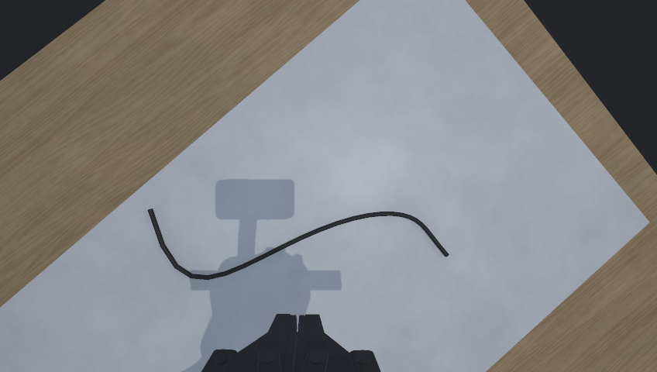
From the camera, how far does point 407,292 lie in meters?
0.297

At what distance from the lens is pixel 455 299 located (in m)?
0.299

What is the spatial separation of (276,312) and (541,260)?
11.00 inches

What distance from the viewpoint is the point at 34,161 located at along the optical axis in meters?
0.282

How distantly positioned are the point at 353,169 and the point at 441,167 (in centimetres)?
9.0

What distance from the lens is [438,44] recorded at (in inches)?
11.67

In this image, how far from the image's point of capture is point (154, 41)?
0.938 ft

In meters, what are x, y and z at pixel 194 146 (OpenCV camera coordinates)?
(-0.134, -0.040, 0.287)

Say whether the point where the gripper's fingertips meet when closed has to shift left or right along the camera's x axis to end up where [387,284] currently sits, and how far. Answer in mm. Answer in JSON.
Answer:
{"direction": "right", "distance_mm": 72}

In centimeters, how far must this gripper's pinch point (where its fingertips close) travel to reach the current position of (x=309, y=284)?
18.5

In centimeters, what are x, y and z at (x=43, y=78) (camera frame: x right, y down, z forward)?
(-27.8, -10.5, 28.2)

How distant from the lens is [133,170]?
28.6cm

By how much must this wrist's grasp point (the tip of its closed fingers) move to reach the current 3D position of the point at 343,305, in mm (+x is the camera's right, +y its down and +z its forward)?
(27, 67, 181)

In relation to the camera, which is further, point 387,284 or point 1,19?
point 1,19

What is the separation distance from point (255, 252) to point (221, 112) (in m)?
0.144

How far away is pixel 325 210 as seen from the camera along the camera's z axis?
293 mm

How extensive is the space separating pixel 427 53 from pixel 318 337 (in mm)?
290

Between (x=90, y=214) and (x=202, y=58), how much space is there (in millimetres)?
189

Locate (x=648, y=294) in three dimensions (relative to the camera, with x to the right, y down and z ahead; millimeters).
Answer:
(339, 115, 307)

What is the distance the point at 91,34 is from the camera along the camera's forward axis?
0.284 metres

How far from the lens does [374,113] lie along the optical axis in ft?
0.965

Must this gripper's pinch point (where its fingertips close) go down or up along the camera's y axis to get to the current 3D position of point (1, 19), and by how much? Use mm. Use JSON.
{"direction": "up", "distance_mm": 709}

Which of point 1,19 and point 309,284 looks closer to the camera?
point 309,284

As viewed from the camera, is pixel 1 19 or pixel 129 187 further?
pixel 1 19

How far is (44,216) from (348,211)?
298 mm
